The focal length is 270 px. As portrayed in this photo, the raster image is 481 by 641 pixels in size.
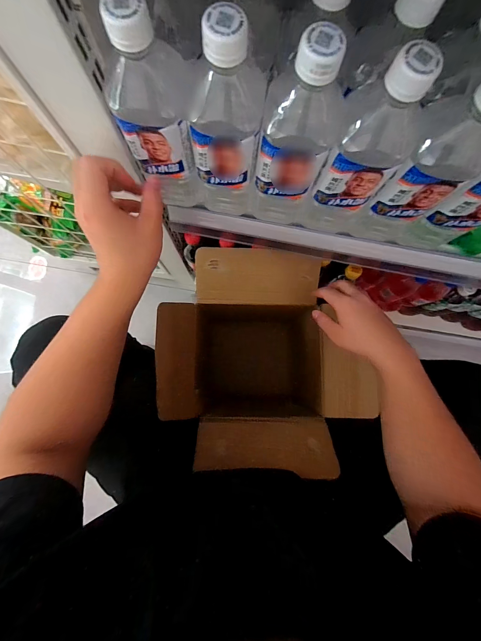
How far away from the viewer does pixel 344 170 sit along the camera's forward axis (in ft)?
0.810

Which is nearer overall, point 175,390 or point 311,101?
point 311,101

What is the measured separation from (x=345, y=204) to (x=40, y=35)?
1.012 feet

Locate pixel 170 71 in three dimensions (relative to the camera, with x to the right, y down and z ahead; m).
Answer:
(-0.055, -0.196, 0.212)

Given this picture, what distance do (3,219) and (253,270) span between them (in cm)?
56.4

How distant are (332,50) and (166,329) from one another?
394mm

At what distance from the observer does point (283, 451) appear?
18.56 inches

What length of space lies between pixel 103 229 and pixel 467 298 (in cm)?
74.5

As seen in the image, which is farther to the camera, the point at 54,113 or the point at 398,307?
the point at 398,307

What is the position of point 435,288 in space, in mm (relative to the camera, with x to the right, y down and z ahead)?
(421, -69, 579)

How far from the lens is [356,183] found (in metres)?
0.260

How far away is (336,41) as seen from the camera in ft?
0.573

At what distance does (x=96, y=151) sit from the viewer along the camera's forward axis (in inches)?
12.29

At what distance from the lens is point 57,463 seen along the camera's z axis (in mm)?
326

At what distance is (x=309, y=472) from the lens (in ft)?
1.462

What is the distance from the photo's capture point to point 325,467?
0.442 metres

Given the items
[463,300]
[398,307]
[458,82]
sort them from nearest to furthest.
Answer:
[458,82]
[463,300]
[398,307]

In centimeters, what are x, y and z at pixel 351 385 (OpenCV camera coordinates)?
(21.1, 12.3, 50.9)

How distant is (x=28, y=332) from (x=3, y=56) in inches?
12.98

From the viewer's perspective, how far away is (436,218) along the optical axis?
0.972 ft

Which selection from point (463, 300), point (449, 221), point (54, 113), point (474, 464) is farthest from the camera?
point (463, 300)

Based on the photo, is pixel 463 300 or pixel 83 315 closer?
pixel 83 315

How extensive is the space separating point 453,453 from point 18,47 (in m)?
0.604
